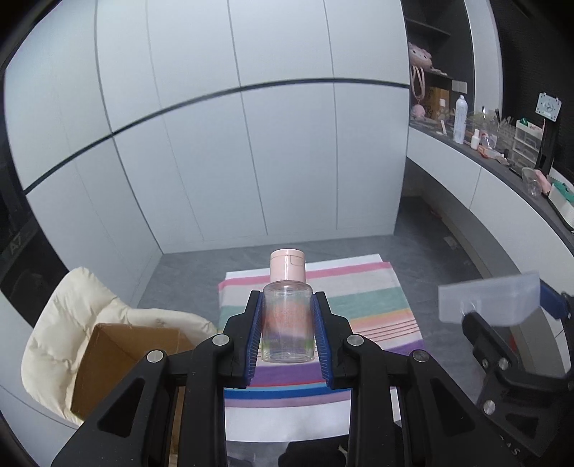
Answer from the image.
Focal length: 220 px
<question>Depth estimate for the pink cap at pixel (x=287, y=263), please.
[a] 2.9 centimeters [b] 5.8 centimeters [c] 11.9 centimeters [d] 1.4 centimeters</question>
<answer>c</answer>
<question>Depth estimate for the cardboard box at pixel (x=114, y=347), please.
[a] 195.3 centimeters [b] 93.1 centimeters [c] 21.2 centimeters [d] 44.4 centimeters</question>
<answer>d</answer>
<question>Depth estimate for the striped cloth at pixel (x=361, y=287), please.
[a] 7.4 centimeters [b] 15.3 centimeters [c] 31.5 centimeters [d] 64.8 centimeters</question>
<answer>d</answer>
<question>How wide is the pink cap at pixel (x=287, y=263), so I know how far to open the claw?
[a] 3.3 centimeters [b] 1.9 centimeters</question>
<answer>b</answer>
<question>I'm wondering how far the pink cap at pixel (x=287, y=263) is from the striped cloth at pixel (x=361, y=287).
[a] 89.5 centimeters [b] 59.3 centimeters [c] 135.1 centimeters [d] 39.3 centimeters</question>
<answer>b</answer>
